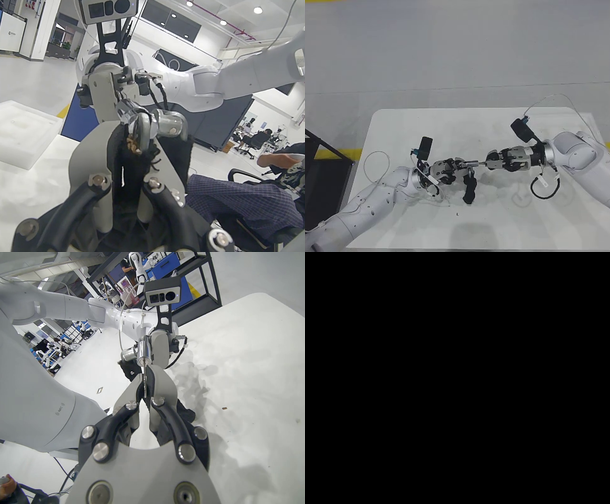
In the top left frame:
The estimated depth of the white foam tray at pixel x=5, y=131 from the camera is 0.4 m.
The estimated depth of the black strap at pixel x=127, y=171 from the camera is 0.1 m.
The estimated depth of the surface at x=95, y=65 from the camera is 0.3 m.
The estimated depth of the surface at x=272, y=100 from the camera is 7.3 m.
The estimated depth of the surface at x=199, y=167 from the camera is 3.3 m.
